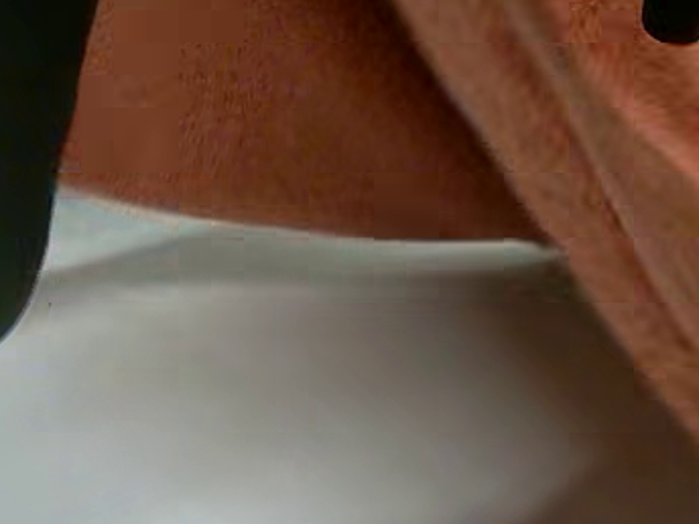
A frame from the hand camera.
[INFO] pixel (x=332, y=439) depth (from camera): 294 millimetres
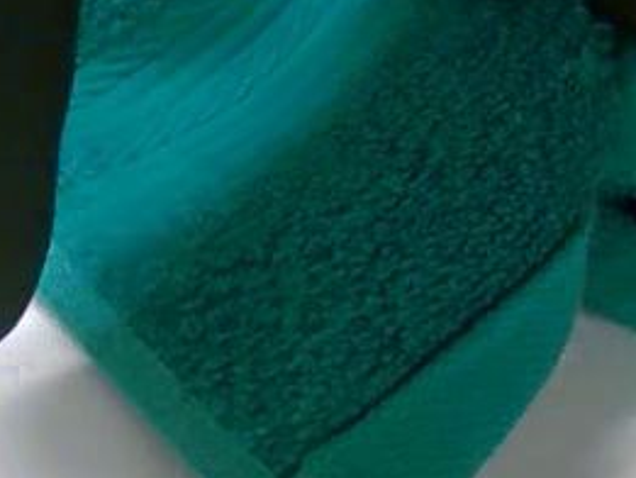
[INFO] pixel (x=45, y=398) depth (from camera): 152 millimetres
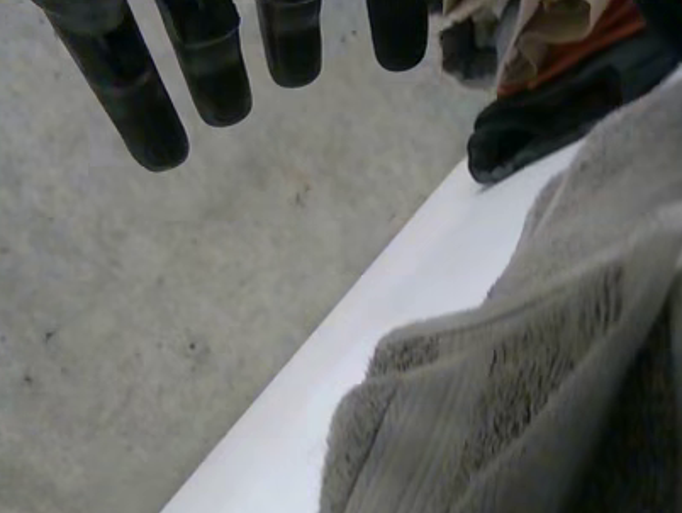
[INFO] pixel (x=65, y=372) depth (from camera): 574 millimetres
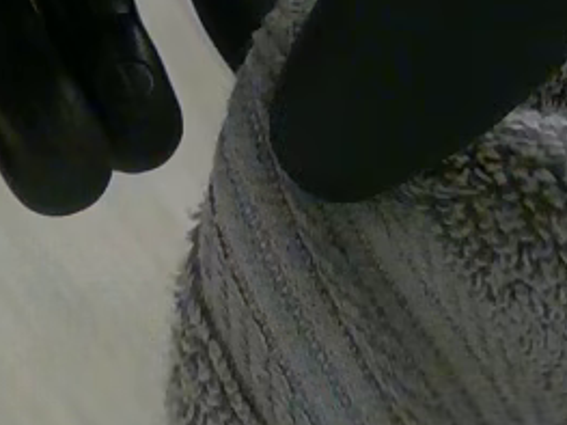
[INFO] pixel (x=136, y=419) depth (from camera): 511 millimetres
